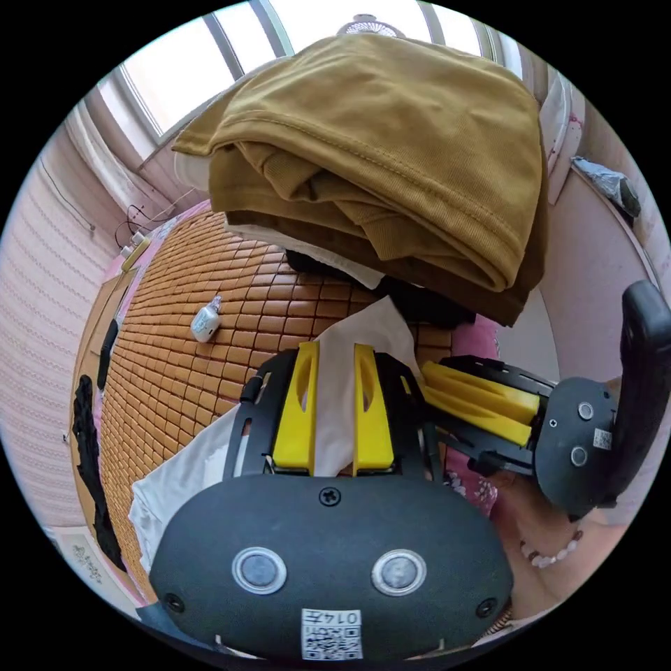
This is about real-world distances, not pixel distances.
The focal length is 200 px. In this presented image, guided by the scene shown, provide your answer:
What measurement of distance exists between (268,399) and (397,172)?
0.113 meters

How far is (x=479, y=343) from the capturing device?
20.6 cm

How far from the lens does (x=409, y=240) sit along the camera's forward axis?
0.090 m

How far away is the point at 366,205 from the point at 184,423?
362mm

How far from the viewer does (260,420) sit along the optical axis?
7.2 cm

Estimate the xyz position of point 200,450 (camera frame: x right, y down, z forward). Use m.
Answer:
(-0.204, 0.161, 0.224)

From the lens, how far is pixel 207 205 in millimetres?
541

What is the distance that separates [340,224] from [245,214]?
0.093 m

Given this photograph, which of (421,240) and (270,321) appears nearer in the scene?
(421,240)

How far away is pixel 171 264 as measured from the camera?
1.458 ft

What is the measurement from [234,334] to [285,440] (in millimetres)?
250

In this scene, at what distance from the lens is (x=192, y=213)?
55.9cm

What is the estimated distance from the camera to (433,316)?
20.5 cm

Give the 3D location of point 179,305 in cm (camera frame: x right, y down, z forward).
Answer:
(-34.5, -7.9, 34.4)

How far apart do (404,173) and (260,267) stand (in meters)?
0.306

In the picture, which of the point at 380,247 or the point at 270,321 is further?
the point at 270,321

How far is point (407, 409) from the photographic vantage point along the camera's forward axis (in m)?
0.079

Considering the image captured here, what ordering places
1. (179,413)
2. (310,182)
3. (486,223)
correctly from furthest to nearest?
(179,413), (310,182), (486,223)

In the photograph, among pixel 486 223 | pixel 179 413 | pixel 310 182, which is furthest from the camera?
pixel 179 413

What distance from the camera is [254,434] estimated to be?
0.067 meters

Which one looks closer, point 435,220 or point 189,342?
point 435,220

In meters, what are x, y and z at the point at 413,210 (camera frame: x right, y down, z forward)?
(0.033, -0.057, 0.070)

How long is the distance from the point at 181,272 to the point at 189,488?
49.4 cm
